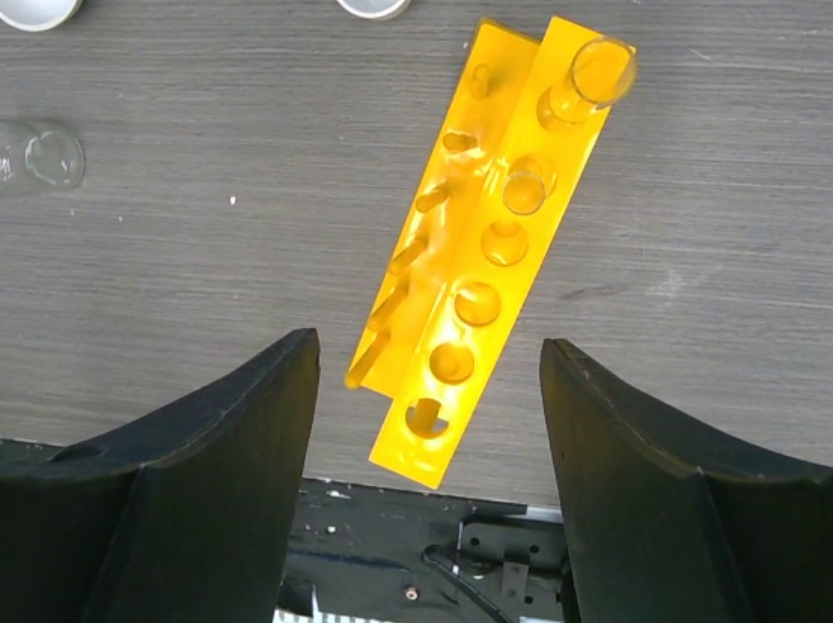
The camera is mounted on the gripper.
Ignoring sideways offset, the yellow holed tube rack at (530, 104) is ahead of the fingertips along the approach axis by 0.143 m.
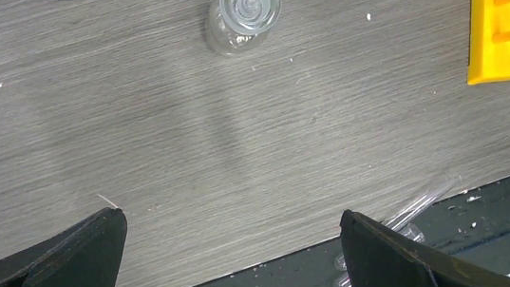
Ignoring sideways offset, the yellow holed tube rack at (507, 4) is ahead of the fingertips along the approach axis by 0.246 m.
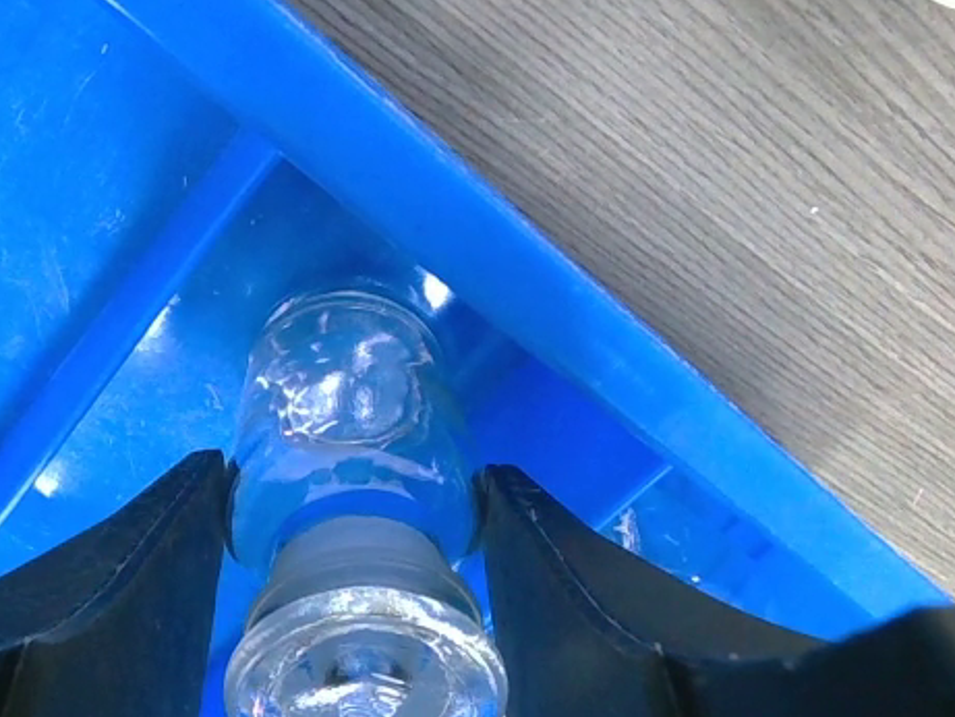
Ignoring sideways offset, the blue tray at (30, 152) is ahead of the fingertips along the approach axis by 0.054 m.
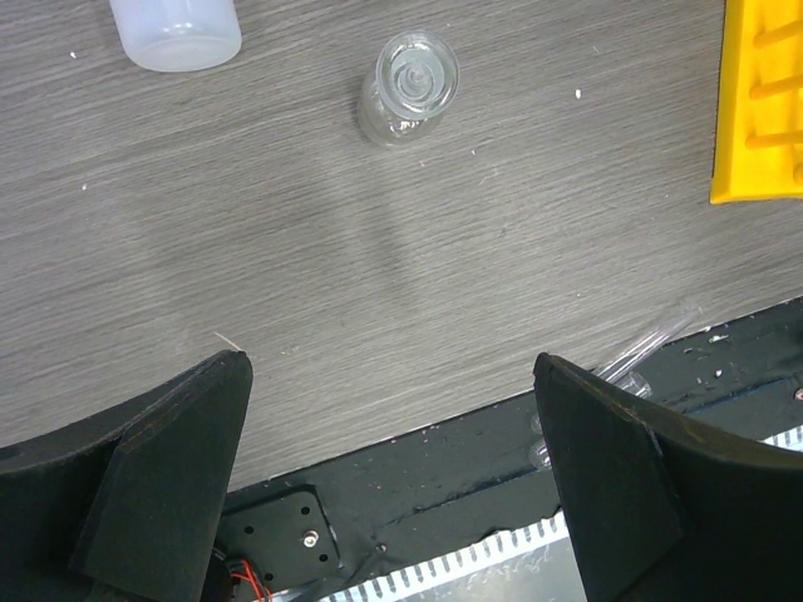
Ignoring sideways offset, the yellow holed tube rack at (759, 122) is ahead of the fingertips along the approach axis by 0.221 m.
